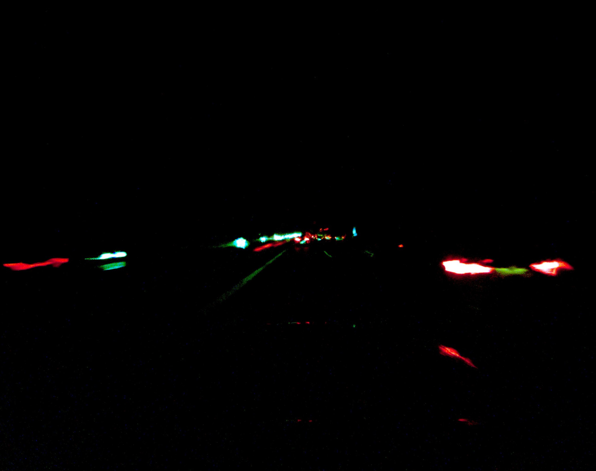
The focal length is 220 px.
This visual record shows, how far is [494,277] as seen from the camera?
2.56 m

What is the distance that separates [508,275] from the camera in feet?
8.08

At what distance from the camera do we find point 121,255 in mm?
24399

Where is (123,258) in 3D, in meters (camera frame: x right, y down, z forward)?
(-19.60, 2.60, 24.48)

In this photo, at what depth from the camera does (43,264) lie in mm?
13387

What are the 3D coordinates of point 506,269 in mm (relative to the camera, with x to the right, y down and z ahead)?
(2283, 395, 2493)

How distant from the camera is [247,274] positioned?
849 cm

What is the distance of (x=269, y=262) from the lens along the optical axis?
41.8 ft

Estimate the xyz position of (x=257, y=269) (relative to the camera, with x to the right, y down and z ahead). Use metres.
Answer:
(-2.05, 1.58, 10.18)

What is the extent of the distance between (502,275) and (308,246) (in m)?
27.2

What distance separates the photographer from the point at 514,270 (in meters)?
2.45

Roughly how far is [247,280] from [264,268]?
9.27ft

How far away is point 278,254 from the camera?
18.6 metres

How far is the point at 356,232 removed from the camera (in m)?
65.2
